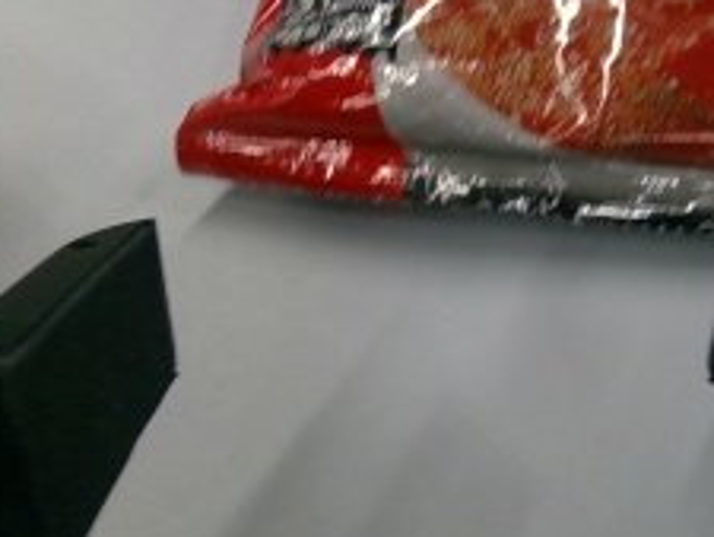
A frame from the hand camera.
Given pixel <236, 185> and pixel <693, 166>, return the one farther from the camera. Pixel <236, 185>.
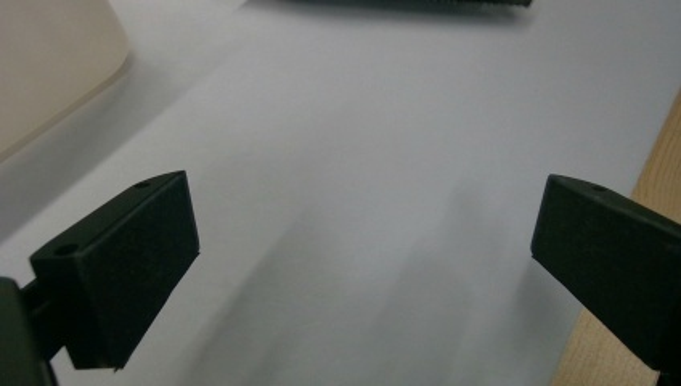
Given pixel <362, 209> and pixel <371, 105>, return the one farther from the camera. Pixel <371, 105>.
